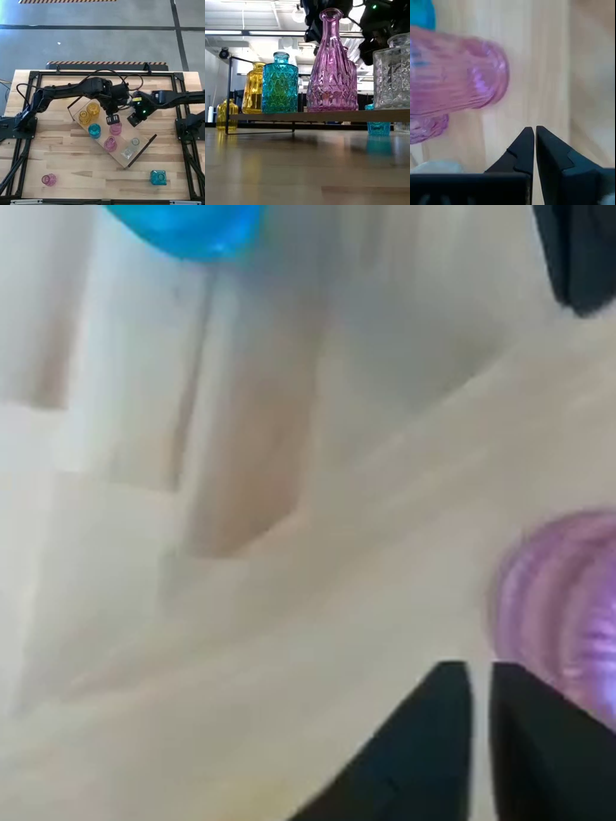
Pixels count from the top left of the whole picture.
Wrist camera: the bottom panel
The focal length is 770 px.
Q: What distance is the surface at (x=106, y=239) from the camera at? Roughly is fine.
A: about 12 in
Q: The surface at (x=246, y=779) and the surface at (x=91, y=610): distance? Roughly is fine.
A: about 4 in
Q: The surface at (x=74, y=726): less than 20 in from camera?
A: yep
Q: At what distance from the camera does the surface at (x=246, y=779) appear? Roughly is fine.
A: about 10 in
